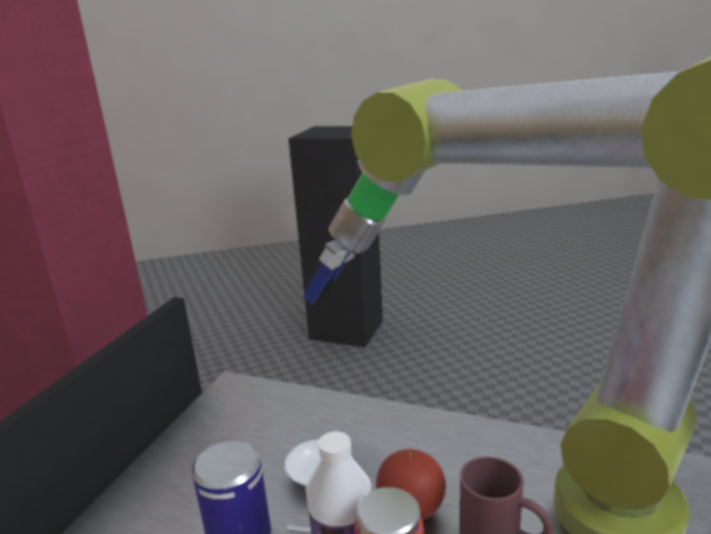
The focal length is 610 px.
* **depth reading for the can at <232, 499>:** 62.3 cm
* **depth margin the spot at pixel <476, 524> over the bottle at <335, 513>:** 8.5 cm
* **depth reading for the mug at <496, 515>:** 62.6 cm
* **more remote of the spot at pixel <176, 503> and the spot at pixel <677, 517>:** the spot at pixel <176, 503>
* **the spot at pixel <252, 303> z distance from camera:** 285.1 cm
